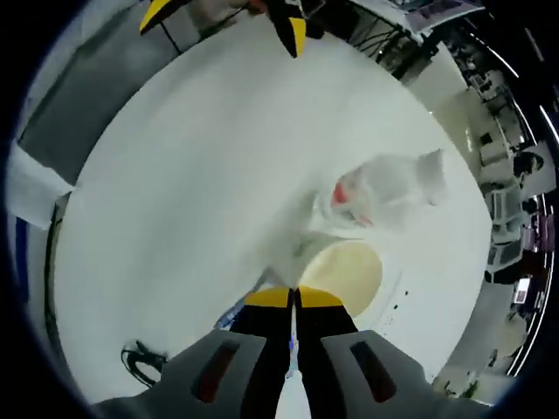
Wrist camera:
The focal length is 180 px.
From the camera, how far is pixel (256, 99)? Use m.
roughly 0.246 m
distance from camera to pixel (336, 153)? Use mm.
roughly 263 mm
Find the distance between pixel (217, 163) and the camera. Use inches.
roughly 8.6 in
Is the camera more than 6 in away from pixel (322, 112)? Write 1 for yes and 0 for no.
1
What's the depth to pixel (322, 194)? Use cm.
roughly 24.6 cm
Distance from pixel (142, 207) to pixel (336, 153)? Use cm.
roughly 28.4 cm
